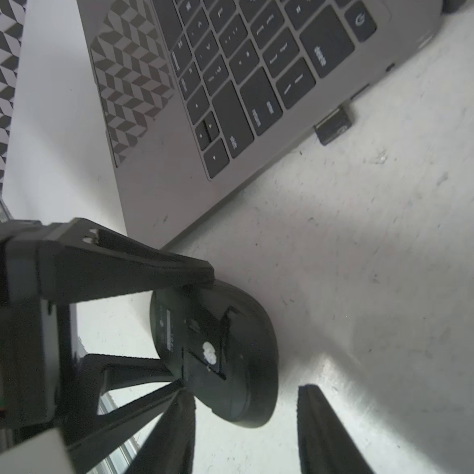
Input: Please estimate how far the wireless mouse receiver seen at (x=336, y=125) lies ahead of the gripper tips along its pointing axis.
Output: 0.061 m
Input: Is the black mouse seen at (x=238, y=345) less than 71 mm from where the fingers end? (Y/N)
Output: Y
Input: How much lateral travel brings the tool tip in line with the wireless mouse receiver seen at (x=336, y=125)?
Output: right: 0.050 m
